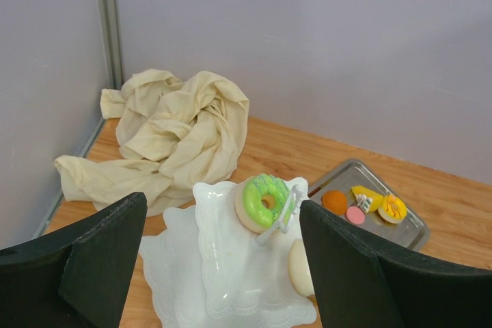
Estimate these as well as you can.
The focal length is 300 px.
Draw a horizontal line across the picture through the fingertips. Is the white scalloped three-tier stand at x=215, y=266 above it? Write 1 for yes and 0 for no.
0

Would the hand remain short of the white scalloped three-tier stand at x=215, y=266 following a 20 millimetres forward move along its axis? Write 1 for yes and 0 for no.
1

